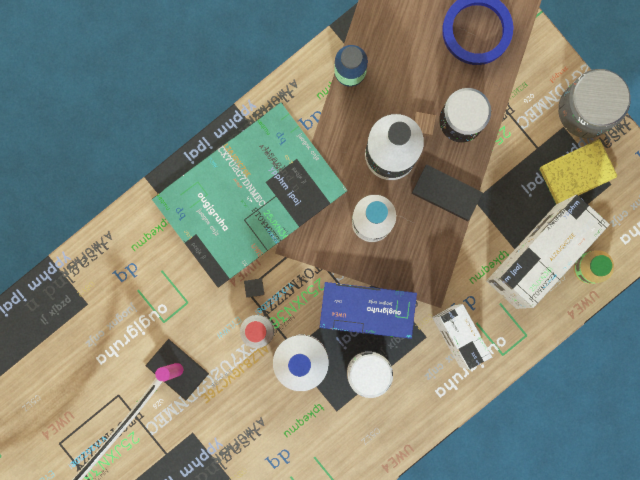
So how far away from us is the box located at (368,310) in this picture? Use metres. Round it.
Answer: It's roughly 2.5m from the lens.
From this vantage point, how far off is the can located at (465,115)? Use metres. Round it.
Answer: I'd say 2.5m.
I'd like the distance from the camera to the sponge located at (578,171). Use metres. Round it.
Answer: I'd say 2.6m.
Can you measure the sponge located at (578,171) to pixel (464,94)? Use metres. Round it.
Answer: 0.2m or so.
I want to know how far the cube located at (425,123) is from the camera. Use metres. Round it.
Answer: About 2.6m from the camera.
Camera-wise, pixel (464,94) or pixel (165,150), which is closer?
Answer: Pixel (464,94) sits closer.
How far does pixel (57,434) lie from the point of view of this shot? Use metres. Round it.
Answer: I'd estimate 2.6m.
